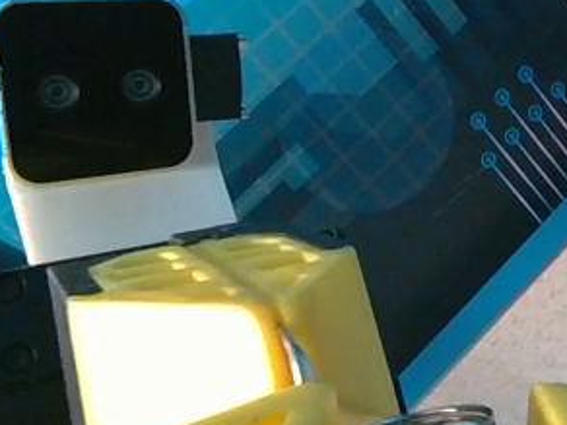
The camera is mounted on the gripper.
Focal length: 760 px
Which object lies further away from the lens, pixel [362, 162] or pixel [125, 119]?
pixel [362, 162]

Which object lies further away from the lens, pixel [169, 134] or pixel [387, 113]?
pixel [387, 113]

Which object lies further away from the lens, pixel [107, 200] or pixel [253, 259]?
pixel [107, 200]

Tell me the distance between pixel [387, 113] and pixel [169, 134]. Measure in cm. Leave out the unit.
57.7

